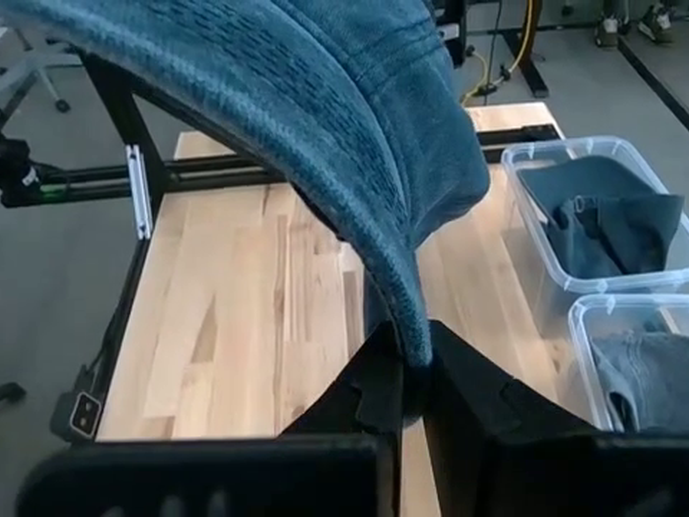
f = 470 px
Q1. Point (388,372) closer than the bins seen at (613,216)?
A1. Yes

